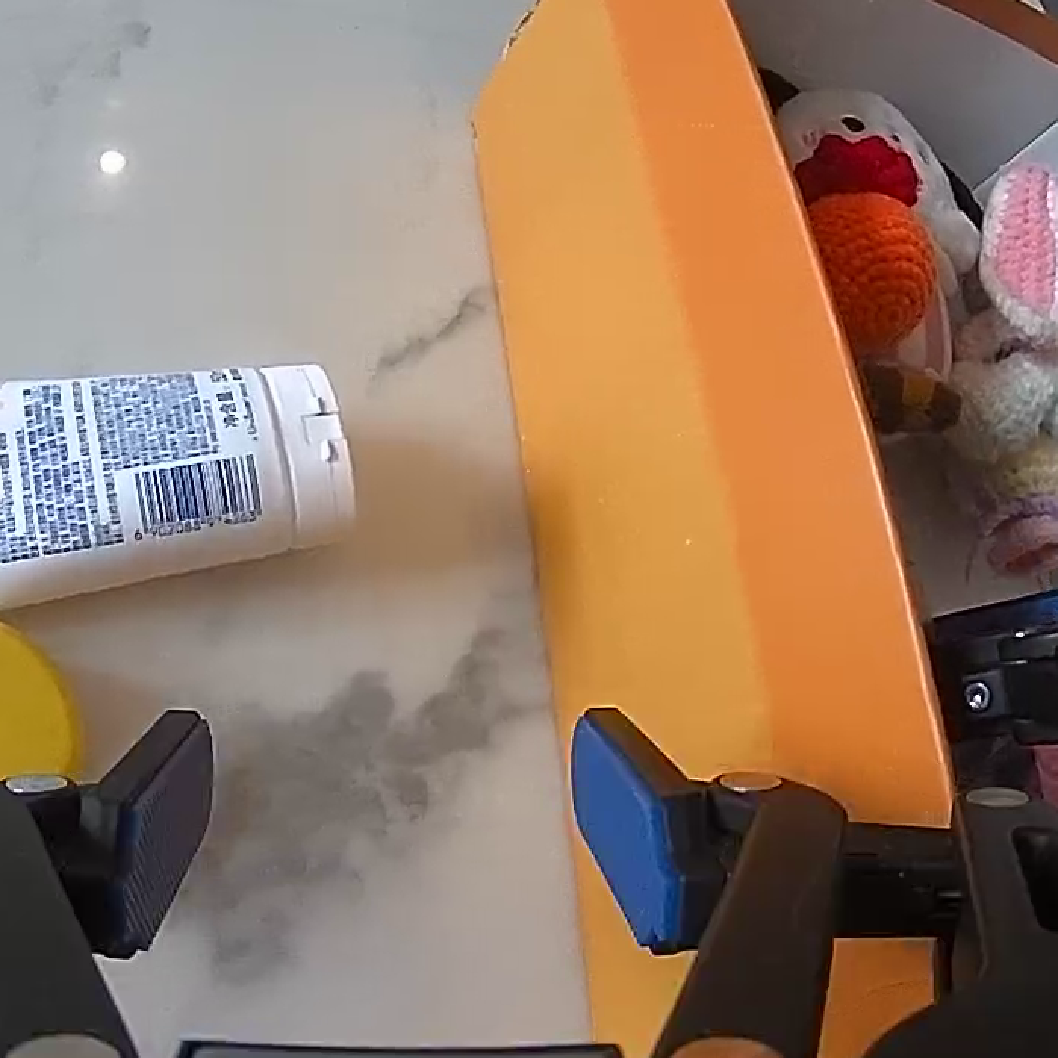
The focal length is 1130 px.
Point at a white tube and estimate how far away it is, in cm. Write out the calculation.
Location: (37, 489)
Opposite edges: (76, 378), (99, 587)
Span in pixels = sqrt((99 - 76)^2 + (587 - 378)^2) = 210 px
Actual span ≈ 4.5 cm
Distance = focal length * actual span / span in pixels = 1130 * 4.5 / 210 = 24.2 cm
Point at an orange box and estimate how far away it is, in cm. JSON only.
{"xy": [743, 572], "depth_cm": 20.6}
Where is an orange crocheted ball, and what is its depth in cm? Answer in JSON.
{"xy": [869, 244], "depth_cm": 25.2}
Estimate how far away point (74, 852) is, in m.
0.101
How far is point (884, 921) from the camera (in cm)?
9.1
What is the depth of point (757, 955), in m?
0.071
